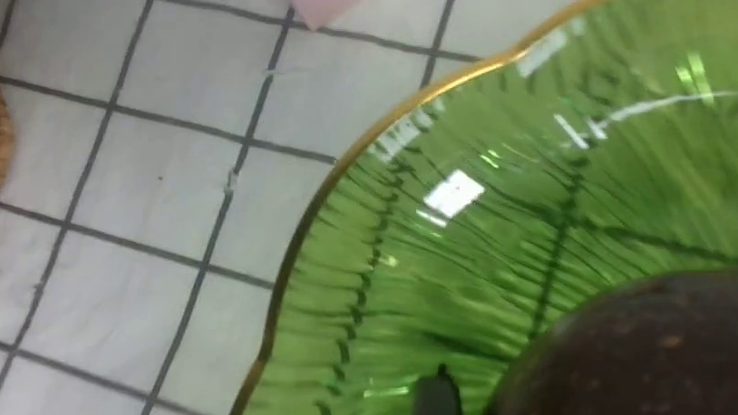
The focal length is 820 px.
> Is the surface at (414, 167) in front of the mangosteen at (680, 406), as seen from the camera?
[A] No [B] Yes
A
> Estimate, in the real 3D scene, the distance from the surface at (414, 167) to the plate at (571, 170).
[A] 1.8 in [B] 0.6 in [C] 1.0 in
A
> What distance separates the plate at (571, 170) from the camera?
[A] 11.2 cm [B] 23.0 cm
B
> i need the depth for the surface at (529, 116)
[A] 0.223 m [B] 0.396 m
A
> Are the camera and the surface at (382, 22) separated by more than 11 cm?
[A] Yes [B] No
A
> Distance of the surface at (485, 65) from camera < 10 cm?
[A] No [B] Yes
A
